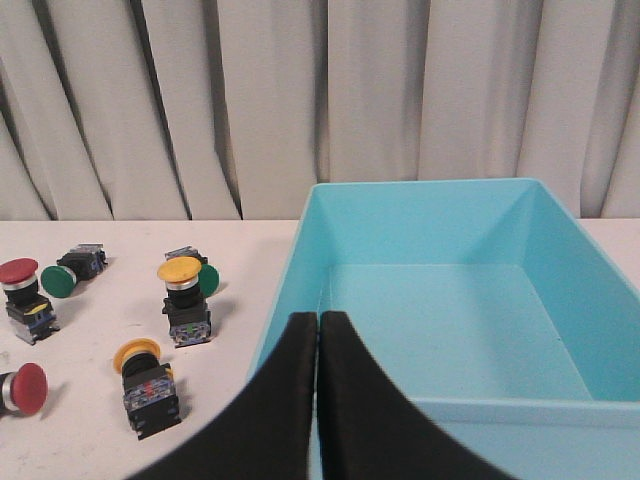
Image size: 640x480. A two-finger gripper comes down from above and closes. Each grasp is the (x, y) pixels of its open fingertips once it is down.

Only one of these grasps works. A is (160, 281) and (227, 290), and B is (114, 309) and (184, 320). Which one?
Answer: A

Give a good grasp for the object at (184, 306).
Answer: [[152, 303], [217, 287]]

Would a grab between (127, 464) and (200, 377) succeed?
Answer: No

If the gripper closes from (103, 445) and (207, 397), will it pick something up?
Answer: Yes

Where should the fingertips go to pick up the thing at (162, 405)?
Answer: [[113, 408], [187, 378]]

